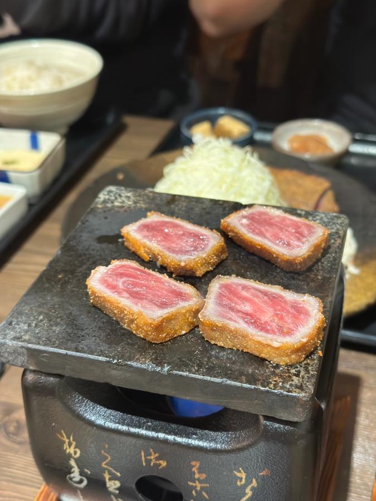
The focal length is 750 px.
1. How far into the scene is the spot at x=81, y=276, counting from the camera?
A) 0.141 metres
B) 0.419 metres
C) 0.291 metres
D) 0.203 metres
B
2. Range to the white ceramic dish at x=313, y=127?
A) 0.860 metres
B) 2.421 metres
C) 4.062 metres
D) 1.443 metres
A
3. Is the camera more than 0.3 metres away from the pink rare beef center at x=259, y=309?
A) Yes
B) No
A
4. distance camera the spot at x=112, y=203
A) 0.468 metres
B) 0.087 metres
C) 0.153 metres
D) 0.268 metres
A
5. I wonder if the black bowl at x=213, y=119 is further away from the camera than the gyukatsu slice at x=261, y=319.
A) No
B) Yes
B
6. If I'm looking through this camera, how far away is the spot at x=96, y=355?
A) 0.751 metres
B) 1.495 metres
C) 0.378 metres
C
7. What distance separates the pink rare beef center at x=259, y=309 from the spot at x=112, y=203?
A) 0.061 metres
B) 0.132 metres
C) 0.607 metres
D) 0.283 metres
B
